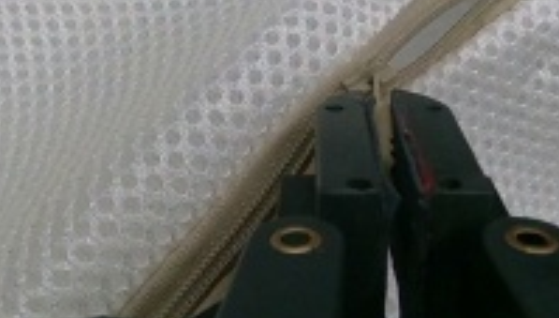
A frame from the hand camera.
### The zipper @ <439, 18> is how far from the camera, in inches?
5.6in

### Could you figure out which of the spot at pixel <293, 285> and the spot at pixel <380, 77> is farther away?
The spot at pixel <380, 77>

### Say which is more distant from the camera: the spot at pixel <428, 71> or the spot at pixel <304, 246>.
The spot at pixel <428, 71>

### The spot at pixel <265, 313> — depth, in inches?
2.4in

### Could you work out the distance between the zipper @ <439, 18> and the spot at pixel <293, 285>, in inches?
3.9in

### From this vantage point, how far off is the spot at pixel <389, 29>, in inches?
5.4in

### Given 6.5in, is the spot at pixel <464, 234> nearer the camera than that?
Yes

